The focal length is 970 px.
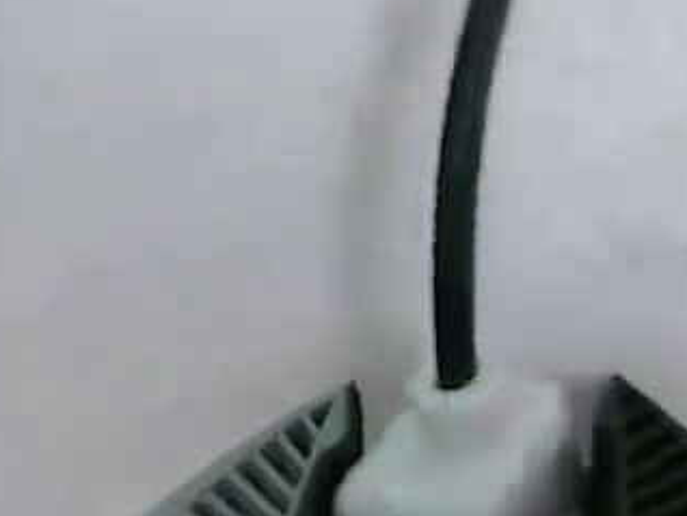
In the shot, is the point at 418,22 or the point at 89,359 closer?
the point at 418,22

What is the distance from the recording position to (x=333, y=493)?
0.360 feet

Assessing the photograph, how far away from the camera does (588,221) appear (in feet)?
0.367

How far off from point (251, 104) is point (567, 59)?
0.115ft

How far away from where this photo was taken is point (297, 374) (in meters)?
0.124

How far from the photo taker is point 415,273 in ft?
0.382

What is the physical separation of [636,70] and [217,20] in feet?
0.150

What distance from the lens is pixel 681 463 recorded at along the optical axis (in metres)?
0.105

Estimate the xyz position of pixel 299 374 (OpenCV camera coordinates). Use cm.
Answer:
(-0.6, 1.5, 12.4)

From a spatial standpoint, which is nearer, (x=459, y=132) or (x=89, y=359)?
(x=459, y=132)

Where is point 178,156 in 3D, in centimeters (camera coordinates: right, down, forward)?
(-1.9, -1.2, 11.3)

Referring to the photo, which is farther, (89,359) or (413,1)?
(89,359)

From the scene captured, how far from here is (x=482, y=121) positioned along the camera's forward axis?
10.3cm

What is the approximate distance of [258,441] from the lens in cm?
11.2

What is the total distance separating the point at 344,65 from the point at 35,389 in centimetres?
5.8

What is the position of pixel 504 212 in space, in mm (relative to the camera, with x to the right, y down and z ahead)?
(19, -5, 112)

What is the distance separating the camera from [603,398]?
0.396 feet

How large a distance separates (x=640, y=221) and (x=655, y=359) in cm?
1.9

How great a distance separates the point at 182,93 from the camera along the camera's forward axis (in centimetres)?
11.0

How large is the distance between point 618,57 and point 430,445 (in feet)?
0.155

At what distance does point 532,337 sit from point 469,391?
0.015 metres
